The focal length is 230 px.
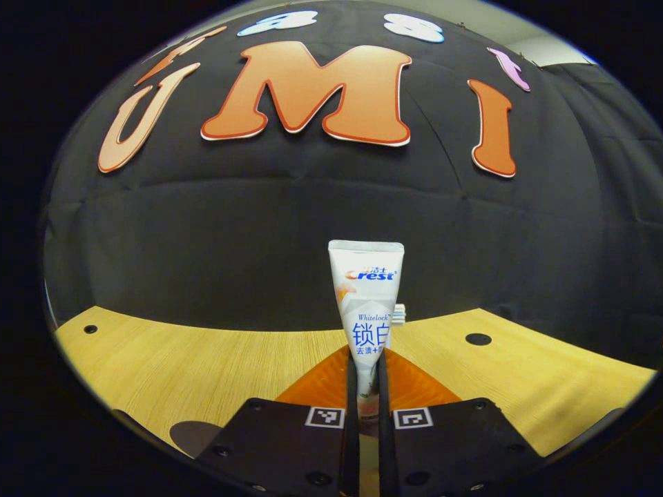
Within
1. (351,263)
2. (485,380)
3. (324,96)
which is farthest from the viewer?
(324,96)

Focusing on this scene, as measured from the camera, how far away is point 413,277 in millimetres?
441

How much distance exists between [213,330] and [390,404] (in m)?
0.484

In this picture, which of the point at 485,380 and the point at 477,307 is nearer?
the point at 485,380

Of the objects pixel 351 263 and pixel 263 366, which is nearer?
pixel 351 263

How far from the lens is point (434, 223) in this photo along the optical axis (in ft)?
1.369

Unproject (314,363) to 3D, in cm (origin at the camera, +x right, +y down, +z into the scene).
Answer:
(-3.8, 22.9, 34.2)

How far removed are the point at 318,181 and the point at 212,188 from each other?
194 millimetres

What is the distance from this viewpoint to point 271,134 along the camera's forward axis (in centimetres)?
33.4

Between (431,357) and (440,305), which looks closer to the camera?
(431,357)

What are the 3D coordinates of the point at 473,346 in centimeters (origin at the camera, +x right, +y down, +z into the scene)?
(27.1, 22.3, 32.8)

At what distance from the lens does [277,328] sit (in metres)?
0.433

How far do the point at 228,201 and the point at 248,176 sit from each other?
0.059 m

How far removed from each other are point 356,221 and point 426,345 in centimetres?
30.4

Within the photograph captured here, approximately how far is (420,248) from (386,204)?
0.128 m

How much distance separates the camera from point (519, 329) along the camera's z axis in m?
0.348

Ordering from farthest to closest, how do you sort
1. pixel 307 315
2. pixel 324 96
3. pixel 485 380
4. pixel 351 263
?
1. pixel 307 315
2. pixel 324 96
3. pixel 485 380
4. pixel 351 263

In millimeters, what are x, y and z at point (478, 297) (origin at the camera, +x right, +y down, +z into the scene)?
(396, 152, 489)

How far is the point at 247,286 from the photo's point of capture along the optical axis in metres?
0.396

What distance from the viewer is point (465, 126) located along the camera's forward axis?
369 millimetres

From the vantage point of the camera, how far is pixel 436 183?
0.397 metres

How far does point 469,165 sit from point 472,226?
16.4 centimetres

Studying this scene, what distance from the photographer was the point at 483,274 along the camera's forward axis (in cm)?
47.4
